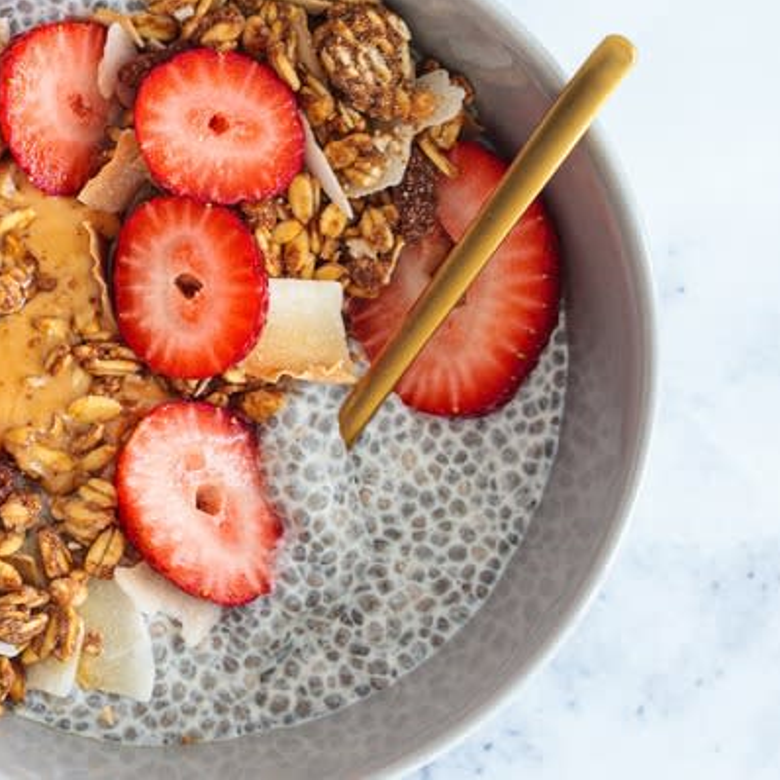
estimated depth of the gold spoon: 38.5 cm
the point at (553,353) observed depth: 41.8 cm
the point at (294,30) observed depth: 41.2 cm
camera range to the point at (48,65): 40.9 cm
the point at (675,89) camera distance: 43.3 cm
